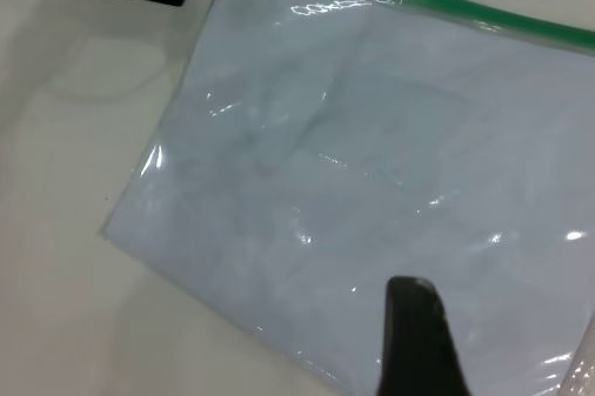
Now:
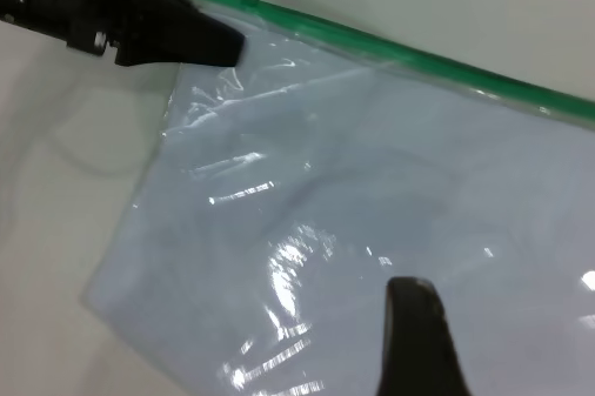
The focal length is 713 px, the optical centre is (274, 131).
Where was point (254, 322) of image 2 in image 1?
[272, 237]
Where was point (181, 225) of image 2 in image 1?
[197, 156]
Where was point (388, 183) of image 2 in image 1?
[395, 106]
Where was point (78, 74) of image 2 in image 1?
[87, 23]
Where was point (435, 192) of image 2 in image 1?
[440, 111]
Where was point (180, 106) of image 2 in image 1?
[192, 46]
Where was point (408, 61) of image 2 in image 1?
out of view
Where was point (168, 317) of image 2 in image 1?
[188, 240]
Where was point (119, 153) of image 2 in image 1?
[132, 95]
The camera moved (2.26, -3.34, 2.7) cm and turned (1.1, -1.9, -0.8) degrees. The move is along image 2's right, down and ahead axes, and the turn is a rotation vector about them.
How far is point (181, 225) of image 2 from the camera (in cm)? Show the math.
Match in image 1: (197, 156)
Lens distortion: small
Corrected for the turn = (197, 156) rotated by (-1.1, 1.9, 0.8) degrees = (220, 169)
Parallax in y = 169 − 225 = -56 px
Pixels from centre = 169 − 131 = 38 px
Depth = (focal length × move down − pixels from centre × move ahead) ÷ parallax = (713 × (-3.34) − 38 × 2.7) ÷ (-56) = (-2381.42 − 102.6) ÷ (-56) = -2484.02 ÷ (-56) = 44.4 cm
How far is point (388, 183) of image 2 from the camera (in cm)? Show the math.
Match in image 1: (395, 106)
Lens distortion: small
Corrected for the turn = (395, 106) rotated by (-1.1, 1.9, 0.8) degrees = (420, 121)
Parallax in y = 121 − 183 = -62 px
Pixels from centre = 121 − 131 = -10 px
Depth = (focal length × move down − pixels from centre × move ahead) ÷ parallax = (713 × (-3.34) − (-10) × 2.7) ÷ (-62) = (-2381.42 − (-27)) ÷ (-62) = -2354.42 ÷ (-62) = 38.0 cm
